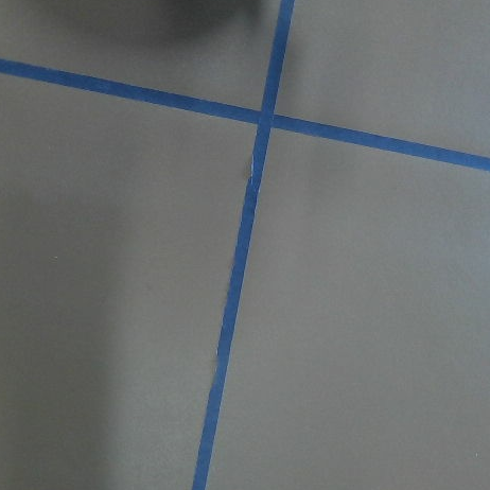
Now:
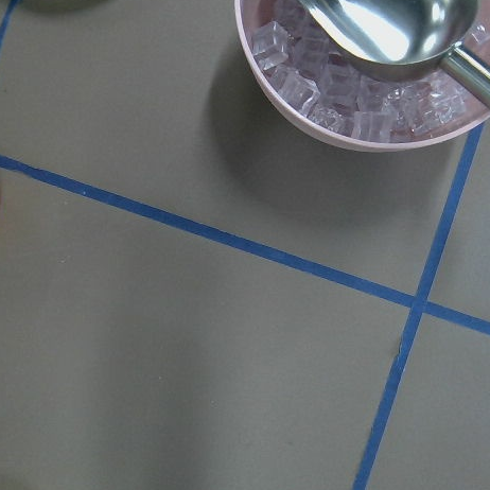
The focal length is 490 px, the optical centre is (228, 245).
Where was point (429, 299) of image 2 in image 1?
[275, 112]
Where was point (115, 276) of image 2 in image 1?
out of view
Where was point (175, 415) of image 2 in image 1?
[18, 278]
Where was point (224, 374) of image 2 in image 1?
[65, 226]
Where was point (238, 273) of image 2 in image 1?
[62, 111]
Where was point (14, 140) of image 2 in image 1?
out of view
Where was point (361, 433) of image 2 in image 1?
[223, 264]
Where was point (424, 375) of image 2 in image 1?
[281, 194]
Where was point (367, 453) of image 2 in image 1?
[233, 283]
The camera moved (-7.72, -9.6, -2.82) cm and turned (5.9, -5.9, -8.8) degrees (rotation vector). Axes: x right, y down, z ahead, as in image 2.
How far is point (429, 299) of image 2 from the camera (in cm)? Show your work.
In image 1: (275, 112)
Lens distortion: small
With the camera's turn undone = (275, 112) rotated by (-5.9, 5.9, 8.8) degrees = (341, 175)
Shift in y = 175 - 299 = -124 px
Pixels from centre = 175 - 245 = -70 px
Depth = (focal length · move down - pixels from centre · move ahead) / shift = (490 · (-9.6) - (-70) · (-2.82)) / (-124) = (-4704 - 197.4) / (-124) = -4901.4 / (-124) = 39.5 cm
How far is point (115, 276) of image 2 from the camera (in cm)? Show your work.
In image 1: out of view, so can't triangulate
Estimated depth ≈ 40.0 cm
